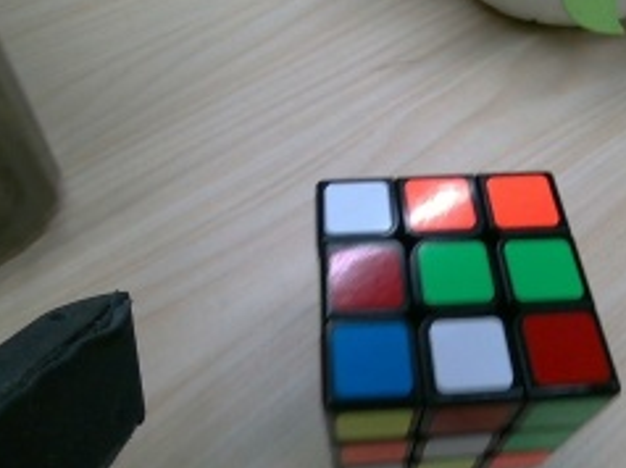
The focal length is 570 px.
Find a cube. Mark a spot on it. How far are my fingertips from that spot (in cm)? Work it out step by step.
Where the fingertips would meet: at (416, 322), depth ≈ 11.4 cm
Cube: at (456, 322), depth ≈ 11.3 cm
Forward = object depth − fingertip depth = 11.3 − 11.4 = -0.1 cm
Right of the fingertips ≈ 0.8 cm
Down from the fingertips ≈ 0.0 cm
Distance = √(forward² + right² + down²) = √((-0.1)² + 0.8² + 0.0²) = 0.8 cm
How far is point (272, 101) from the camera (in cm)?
23.1
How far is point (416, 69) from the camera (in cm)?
24.3
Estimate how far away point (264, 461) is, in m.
0.15
